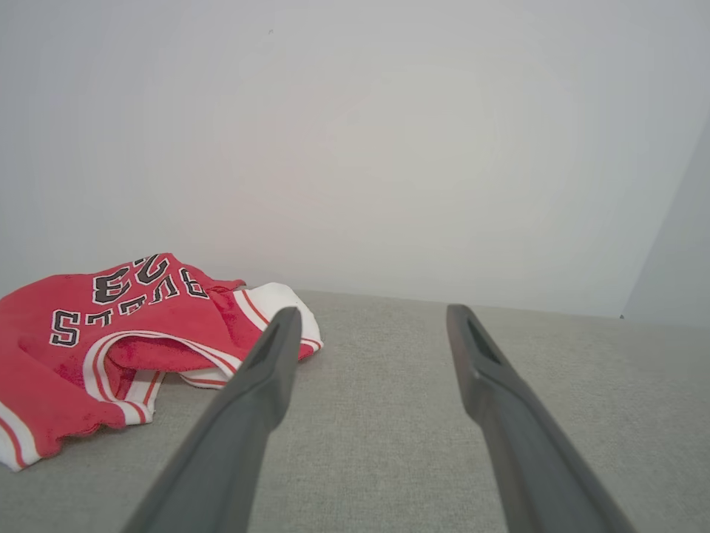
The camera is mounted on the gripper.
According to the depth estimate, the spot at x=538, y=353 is 39.1 centimetres from the camera.
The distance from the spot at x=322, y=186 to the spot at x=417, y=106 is 20.6 centimetres.
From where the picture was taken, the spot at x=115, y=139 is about 60.7 centimetres away.
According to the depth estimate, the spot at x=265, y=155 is 61.9 centimetres from the camera.
